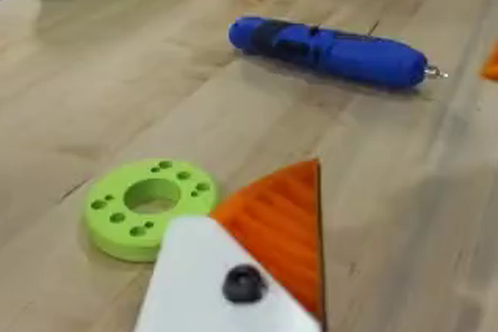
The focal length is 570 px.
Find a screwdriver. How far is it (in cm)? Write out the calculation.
Pixel: (331, 47)
Endpoints: (229, 34), (441, 74)
Apparent span = sqrt((441 - 229)^2 + (74 - 34)^2) = 216 px
Actual span: about 23.0 cm
Depth = focal length * actual span / apparent span = 570 * 23.0 / 216 = 60.7 cm
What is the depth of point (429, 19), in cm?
73.5
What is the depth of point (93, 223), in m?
0.366
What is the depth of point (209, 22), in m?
0.680
